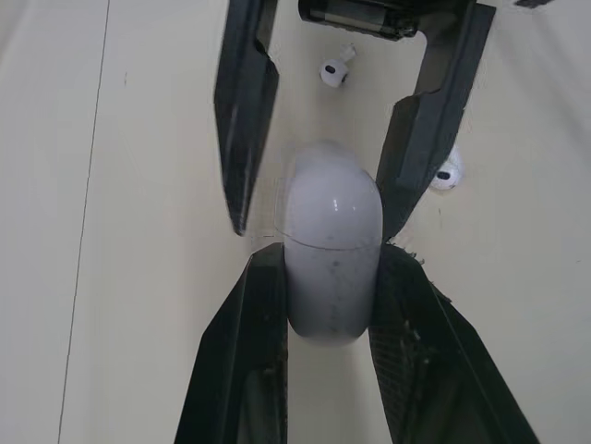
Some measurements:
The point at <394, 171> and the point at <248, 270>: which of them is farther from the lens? the point at <394, 171>
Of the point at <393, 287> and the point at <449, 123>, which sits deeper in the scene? the point at <449, 123>
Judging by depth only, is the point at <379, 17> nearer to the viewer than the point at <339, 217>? no
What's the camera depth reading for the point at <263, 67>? approx. 93 mm
